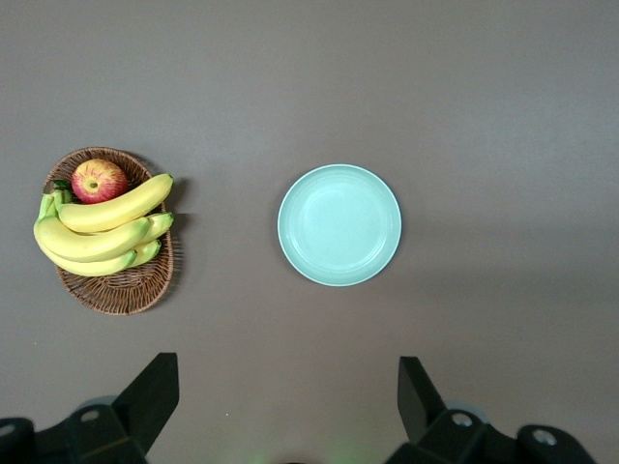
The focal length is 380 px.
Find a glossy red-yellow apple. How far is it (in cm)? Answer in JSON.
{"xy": [98, 181], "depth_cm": 55.9}
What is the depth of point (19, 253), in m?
0.654
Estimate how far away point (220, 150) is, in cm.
61.7
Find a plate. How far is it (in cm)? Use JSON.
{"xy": [338, 219], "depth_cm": 62.5}
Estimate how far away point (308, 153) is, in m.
0.614
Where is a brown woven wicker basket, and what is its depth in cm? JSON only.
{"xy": [132, 290], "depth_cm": 64.9}
